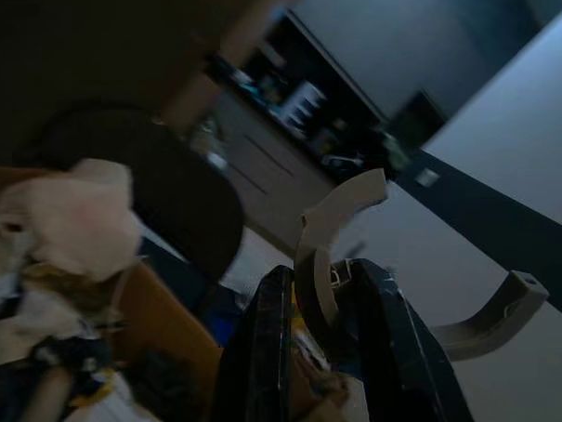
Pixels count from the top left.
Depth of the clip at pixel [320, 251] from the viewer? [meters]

0.102 meters

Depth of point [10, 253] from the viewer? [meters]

0.462 meters

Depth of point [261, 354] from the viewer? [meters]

0.071 meters

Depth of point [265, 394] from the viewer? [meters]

0.063 meters

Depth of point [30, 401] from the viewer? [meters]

0.372 meters

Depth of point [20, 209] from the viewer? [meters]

0.482 meters

